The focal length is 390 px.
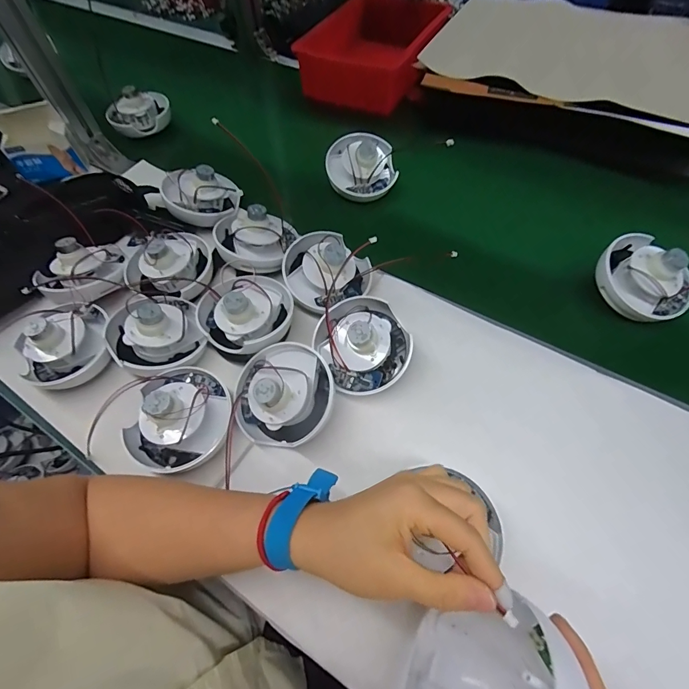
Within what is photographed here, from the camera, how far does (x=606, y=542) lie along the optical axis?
37.9cm

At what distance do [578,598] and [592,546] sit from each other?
0.164 feet

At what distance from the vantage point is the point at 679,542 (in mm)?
356

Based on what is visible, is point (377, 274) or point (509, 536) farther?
point (377, 274)

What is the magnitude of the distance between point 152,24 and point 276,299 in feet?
2.87

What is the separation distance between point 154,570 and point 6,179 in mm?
645

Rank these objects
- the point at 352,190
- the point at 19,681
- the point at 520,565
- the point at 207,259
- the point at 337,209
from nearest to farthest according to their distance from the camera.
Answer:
the point at 19,681
the point at 520,565
the point at 207,259
the point at 352,190
the point at 337,209

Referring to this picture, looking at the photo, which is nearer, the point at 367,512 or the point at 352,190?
the point at 367,512

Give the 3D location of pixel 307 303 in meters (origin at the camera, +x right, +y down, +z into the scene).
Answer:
(-0.043, -0.047, 0.453)

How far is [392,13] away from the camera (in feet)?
2.49

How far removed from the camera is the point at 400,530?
236mm

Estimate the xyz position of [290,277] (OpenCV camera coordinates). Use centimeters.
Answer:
(-6.6, -8.1, 47.0)

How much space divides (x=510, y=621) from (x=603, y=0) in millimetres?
2004

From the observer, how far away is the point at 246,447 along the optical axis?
410mm

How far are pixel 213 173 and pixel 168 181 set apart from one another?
67 mm

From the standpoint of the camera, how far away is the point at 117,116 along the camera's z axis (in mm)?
647

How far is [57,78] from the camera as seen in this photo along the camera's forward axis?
503mm

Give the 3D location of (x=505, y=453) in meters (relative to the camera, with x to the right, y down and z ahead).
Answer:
(0.179, 0.121, 0.436)

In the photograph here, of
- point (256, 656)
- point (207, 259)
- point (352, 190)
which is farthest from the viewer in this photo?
point (352, 190)

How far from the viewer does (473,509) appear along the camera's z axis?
9.62 inches

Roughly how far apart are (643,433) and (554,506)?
0.379ft

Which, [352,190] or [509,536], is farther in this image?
[352,190]

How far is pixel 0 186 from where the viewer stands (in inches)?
23.08
